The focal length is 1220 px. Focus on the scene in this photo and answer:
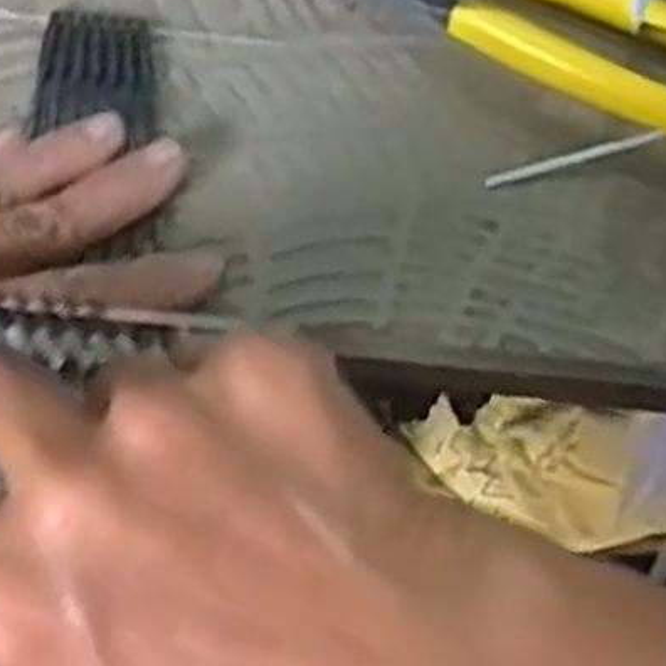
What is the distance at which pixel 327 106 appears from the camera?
36.2 centimetres

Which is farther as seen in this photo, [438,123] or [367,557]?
[438,123]

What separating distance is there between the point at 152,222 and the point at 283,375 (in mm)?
152

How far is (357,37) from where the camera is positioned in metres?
0.37

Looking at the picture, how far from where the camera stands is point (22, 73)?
0.35 m

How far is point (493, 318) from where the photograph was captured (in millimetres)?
338

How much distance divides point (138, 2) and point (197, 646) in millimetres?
236

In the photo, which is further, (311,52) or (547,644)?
(311,52)

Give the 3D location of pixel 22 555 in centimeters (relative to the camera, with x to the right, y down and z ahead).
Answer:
(-4.9, 3.5, 18.8)

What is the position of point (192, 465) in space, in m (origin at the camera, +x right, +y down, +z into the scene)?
(-0.022, 0.021, 0.192)

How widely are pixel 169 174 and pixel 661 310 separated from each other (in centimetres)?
14.2

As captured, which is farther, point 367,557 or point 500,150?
point 500,150

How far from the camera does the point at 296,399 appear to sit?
199 mm

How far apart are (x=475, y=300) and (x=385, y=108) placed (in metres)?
0.07

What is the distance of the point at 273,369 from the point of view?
0.20 meters

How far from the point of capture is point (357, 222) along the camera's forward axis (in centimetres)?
34.6

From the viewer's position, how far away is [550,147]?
0.36 metres

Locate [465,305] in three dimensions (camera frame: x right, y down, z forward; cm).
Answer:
(3.7, -0.8, 33.8)

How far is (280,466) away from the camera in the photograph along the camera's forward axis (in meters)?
0.20

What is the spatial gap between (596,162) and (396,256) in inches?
2.62

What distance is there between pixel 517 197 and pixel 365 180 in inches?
1.72
